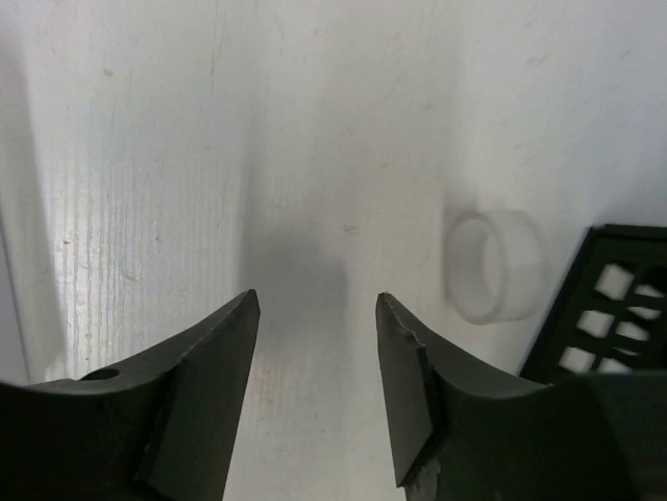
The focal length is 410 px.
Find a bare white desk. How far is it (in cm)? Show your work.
Position in the image: (314, 104)
Endpoints: (8, 250), (574, 250)
Size in pixels = 574 - 8 = 566 px
True size: about 26.5 cm
Depth = focal length * true size / size in pixels = 410 * 26.5 / 566 = 19.2 cm
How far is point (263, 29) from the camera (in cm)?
17.0
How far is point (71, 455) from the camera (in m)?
0.049
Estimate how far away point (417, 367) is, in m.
0.081
